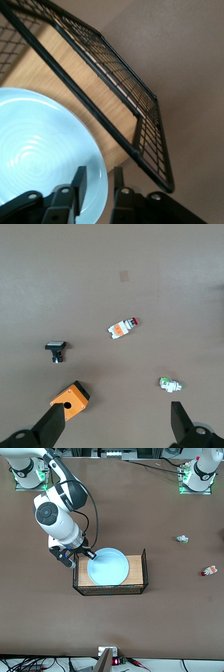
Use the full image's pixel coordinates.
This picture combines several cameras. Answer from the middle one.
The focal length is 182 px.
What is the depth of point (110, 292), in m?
0.51
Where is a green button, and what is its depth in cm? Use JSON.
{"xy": [171, 385], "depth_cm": 52.4}
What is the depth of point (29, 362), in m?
0.55
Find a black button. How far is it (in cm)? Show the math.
Location: (55, 350)
Opposite edges: (55, 341), (55, 362)
Size in pixels = 362 - 341 = 21 px
True size: about 6.3 cm
Distance from the camera = focal length * true size / size in pixels = 182 * 6.3 / 21 = 54.6 cm
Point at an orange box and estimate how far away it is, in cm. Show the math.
Location: (71, 399)
Opposite edges: (63, 391), (79, 412)
Size in pixels = sqrt((79 - 63)^2 + (412 - 391)^2) = 26 px
True size: about 7.5 cm
Distance from the camera = focal length * true size / size in pixels = 182 * 7.5 / 26 = 52.5 cm
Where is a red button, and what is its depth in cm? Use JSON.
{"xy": [122, 327], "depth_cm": 50.4}
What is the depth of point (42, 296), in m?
0.52
